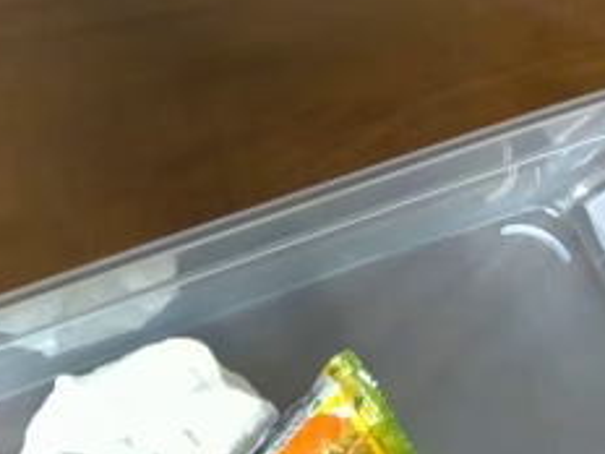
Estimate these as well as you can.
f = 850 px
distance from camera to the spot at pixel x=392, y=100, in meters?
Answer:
It's roughly 0.386 m from the lens.
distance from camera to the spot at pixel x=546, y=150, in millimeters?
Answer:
The camera is 305 mm from the spot at pixel x=546, y=150.
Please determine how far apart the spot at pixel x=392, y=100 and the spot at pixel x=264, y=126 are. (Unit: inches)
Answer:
Around 2.4 in, point to point.
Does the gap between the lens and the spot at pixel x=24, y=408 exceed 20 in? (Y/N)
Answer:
N.
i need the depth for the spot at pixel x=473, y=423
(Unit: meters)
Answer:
Close to 0.345 m.
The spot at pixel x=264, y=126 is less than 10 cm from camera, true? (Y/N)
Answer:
N.
